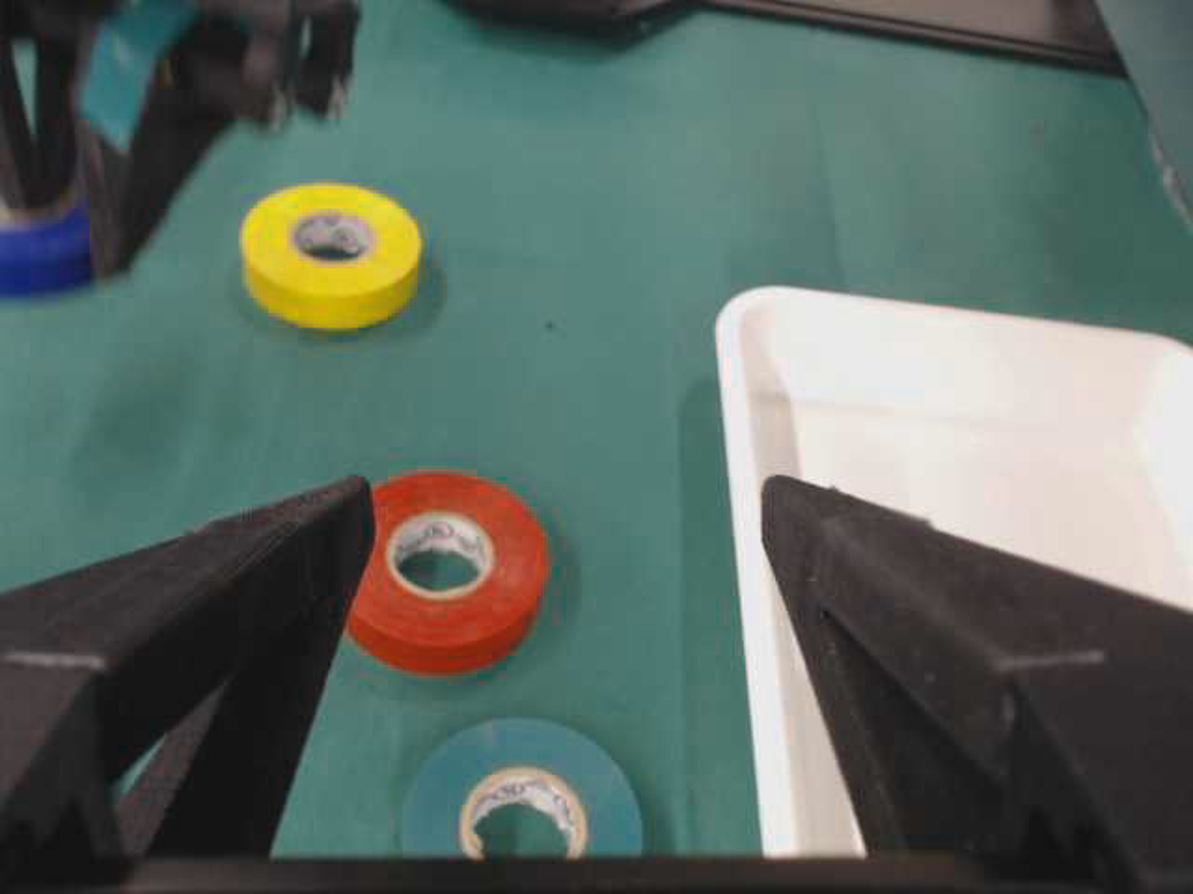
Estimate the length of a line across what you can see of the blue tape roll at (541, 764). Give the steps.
Real size ~ 6.4 cm
Edge pixels: (411, 787), (629, 787)
Size in the image = 629 - 411 = 218 px
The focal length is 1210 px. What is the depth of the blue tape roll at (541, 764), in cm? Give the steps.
Distance = focal length * real size / size in the image = 1210 * 6.4 / 218 = 35.5 cm
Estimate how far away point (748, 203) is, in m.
0.574
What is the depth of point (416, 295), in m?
0.496
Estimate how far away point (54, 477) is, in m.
0.409
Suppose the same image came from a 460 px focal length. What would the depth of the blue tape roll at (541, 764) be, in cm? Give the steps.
Distance = focal length * real size / size in the image = 460 * 6.4 / 218 = 13.5 cm
